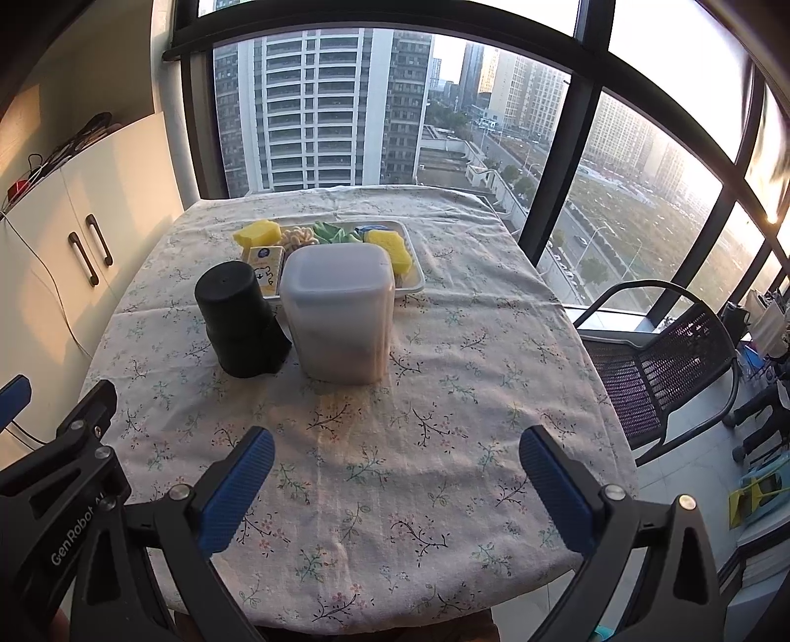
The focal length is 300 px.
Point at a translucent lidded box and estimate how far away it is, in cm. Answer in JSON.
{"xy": [340, 313], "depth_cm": 26.5}
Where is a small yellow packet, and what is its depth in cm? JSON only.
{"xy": [266, 264], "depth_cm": 39.1}
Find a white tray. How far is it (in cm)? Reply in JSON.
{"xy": [412, 284], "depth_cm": 42.7}
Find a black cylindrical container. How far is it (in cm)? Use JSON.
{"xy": [239, 318], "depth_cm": 27.5}
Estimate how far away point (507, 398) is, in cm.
34.5
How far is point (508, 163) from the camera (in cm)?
87.7
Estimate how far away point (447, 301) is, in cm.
44.0
